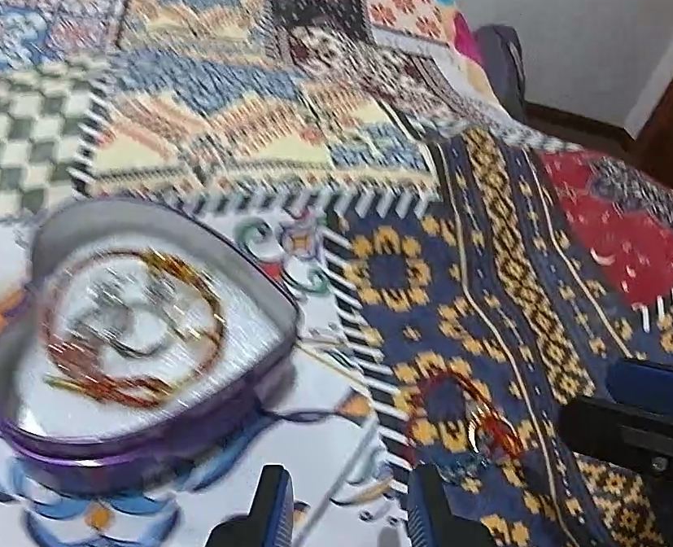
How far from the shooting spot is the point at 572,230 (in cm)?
27.9

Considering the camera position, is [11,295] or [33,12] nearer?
[11,295]

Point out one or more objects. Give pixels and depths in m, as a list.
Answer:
- purple heart-shaped tin (144,352): 0.142 m

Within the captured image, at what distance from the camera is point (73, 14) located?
460 mm

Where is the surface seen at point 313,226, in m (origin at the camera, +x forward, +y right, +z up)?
(0.225, -0.010, 0.021)

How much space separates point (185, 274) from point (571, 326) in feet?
0.607

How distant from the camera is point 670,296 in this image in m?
0.218

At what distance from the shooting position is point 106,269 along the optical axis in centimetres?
15.8

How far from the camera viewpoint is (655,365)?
0.510 feet

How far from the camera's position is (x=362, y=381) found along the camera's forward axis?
180 mm

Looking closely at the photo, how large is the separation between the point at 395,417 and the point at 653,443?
0.090 meters

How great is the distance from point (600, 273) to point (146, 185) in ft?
0.780

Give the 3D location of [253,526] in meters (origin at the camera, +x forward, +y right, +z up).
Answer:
(0.088, -0.017, -0.049)

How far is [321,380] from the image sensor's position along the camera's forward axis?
17.8cm

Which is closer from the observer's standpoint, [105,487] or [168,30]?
[105,487]

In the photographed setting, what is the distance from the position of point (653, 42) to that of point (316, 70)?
187.7 cm

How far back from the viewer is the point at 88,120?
0.730 feet

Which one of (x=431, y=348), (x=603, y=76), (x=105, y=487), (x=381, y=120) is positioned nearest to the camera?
(x=105, y=487)
